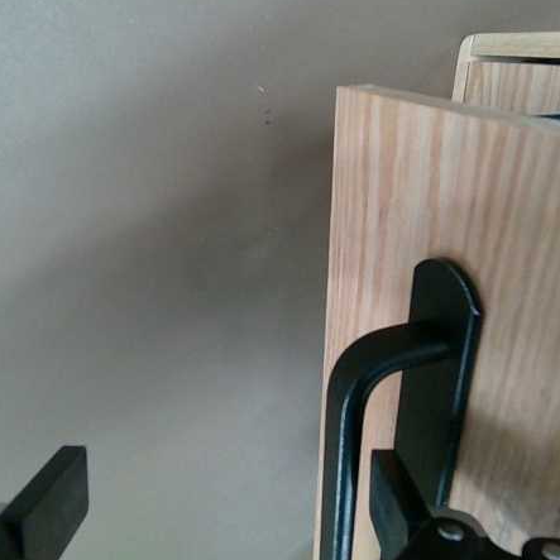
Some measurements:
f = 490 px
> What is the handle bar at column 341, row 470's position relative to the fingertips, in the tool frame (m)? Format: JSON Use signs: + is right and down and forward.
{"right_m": 0.036, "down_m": 0.005, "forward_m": -0.016}
